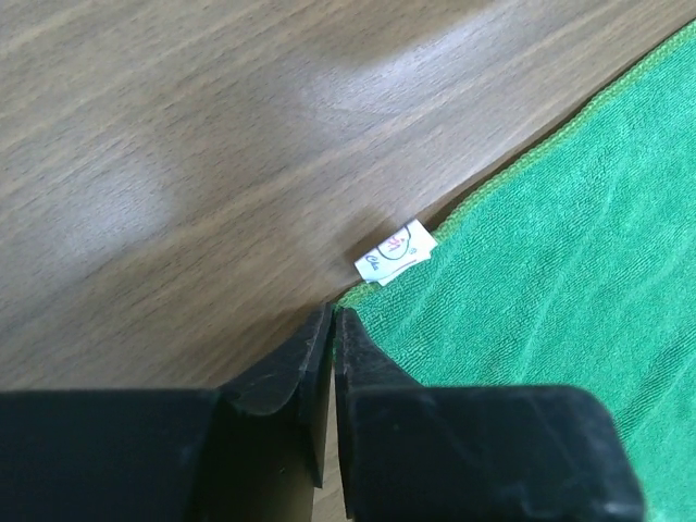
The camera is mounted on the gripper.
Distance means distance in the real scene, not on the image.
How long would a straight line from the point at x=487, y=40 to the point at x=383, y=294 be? About 97 millimetres
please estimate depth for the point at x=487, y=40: About 149 millimetres
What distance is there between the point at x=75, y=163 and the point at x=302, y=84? About 70 millimetres
